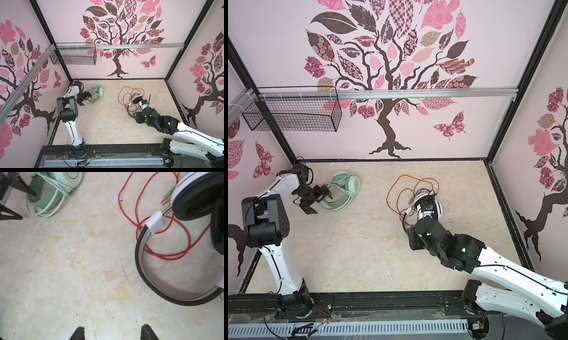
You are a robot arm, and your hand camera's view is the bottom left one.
### The white black-padded headphones at pixel (x=218, y=209): still ahead of the fingertips after they advance 30 centimetres in the direction they face? Return a boolean.
false

### on the wrist cam picture how far up or down is the white black-padded headphones at pixel (x=218, y=209) from where the fingers aim
(Unit: cm) Leave out the unit. Use signs: + is up.
4.8

### How big is the sideways gap from the hand to the white black-padded headphones at pixel (x=218, y=209), and which way? (Unit: cm) Leave out the unit. Positive means right.
18.4

